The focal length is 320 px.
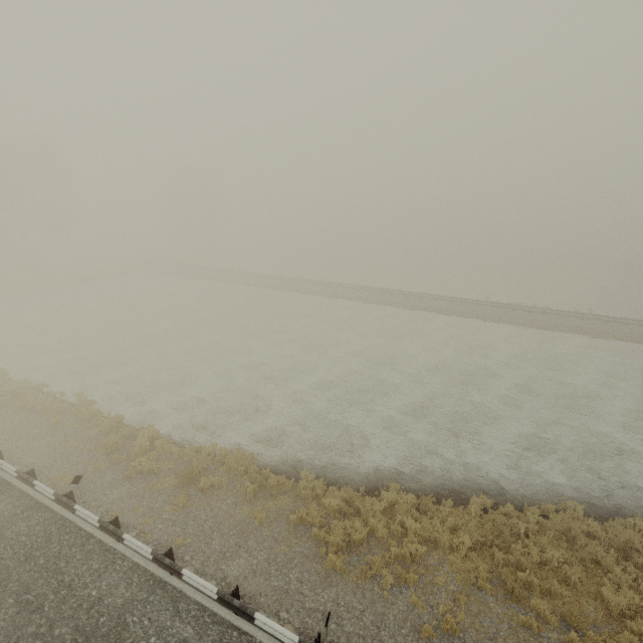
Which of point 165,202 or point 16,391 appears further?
point 165,202

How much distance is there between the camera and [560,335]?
27422mm

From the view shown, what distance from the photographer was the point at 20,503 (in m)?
9.86

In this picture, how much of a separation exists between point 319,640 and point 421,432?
9.53 m

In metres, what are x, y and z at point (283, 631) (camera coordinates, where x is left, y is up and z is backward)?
(0.75, -6.13, -6.36)

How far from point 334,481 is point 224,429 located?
224 inches

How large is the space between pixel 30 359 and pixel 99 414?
10937 mm

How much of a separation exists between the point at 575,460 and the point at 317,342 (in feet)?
54.6

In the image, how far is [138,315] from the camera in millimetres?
29953

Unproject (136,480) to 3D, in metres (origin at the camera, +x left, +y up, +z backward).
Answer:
(6.37, -5.47, -11.05)

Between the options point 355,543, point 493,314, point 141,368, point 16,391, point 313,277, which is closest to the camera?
point 355,543

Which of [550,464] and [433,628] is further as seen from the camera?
[550,464]

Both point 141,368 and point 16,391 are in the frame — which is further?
point 141,368

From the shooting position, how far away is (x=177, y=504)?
10.2 metres

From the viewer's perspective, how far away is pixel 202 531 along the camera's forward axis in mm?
9344

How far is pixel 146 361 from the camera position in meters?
21.0

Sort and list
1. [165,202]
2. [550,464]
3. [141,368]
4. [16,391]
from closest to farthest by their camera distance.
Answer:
1. [550,464]
2. [16,391]
3. [141,368]
4. [165,202]
